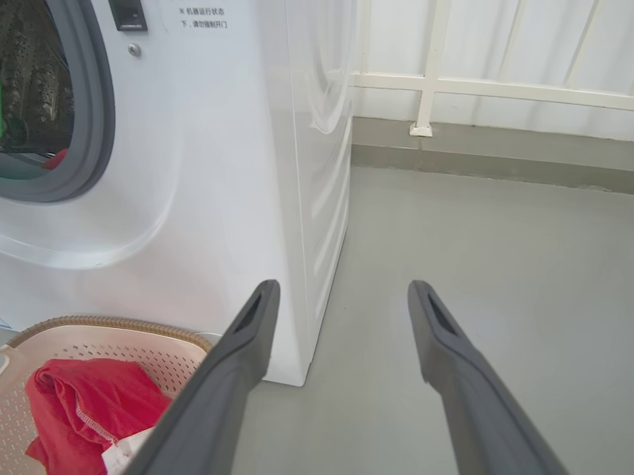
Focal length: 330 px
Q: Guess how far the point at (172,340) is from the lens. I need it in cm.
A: about 38.5 centimeters
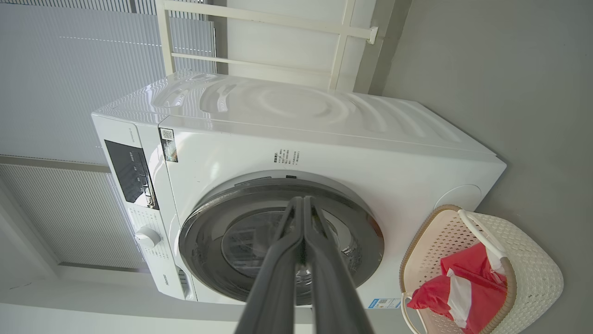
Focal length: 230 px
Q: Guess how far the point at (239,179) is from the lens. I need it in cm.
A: about 41.9 centimeters
